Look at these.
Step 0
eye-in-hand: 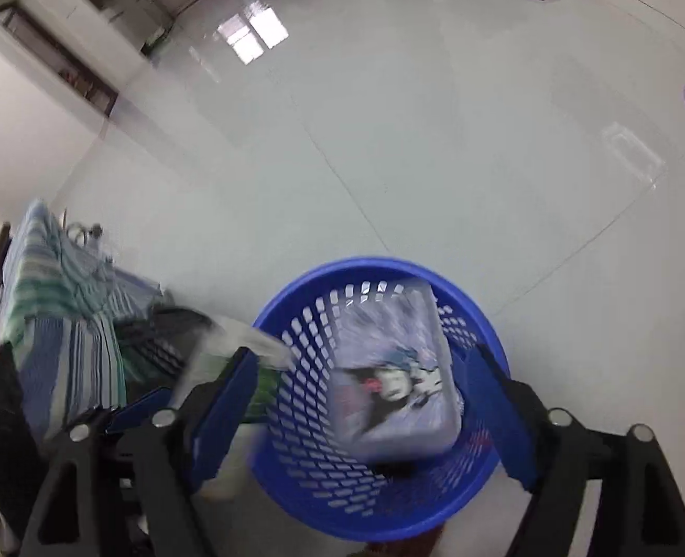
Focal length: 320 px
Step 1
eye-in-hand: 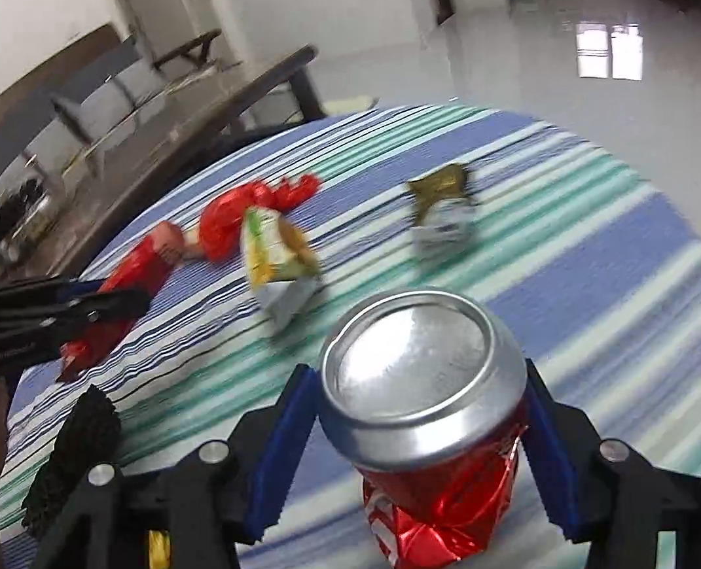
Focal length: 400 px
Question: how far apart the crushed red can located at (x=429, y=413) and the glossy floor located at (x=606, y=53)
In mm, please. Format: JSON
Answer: {"result_mm": 2343}

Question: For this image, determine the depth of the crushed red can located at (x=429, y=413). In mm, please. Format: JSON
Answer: {"result_mm": 87}

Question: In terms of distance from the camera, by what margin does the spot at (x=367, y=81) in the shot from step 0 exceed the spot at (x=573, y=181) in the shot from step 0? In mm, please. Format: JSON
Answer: {"result_mm": 275}

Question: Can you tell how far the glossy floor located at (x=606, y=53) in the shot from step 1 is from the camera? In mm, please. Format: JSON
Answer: {"result_mm": 1554}

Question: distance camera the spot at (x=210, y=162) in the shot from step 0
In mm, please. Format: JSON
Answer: {"result_mm": 845}

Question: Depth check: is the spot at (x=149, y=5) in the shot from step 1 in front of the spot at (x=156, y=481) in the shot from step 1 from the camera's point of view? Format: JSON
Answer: {"result": false}

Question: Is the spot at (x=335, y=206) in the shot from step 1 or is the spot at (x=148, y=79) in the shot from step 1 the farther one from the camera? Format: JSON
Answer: {"result": "spot at (x=148, y=79) in the shot from step 1"}

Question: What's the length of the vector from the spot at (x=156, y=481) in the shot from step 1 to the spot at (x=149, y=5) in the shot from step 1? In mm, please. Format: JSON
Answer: {"result_mm": 3692}

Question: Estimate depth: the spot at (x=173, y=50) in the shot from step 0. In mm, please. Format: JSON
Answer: {"result_mm": 1916}

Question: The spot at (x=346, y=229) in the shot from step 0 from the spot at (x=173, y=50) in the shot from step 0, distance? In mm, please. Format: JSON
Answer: {"result_mm": 2680}

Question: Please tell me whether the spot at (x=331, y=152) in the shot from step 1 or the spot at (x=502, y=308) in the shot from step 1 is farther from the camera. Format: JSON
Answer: {"result": "spot at (x=331, y=152) in the shot from step 1"}

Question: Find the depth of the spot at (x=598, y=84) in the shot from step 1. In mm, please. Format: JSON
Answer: {"result_mm": 1333}

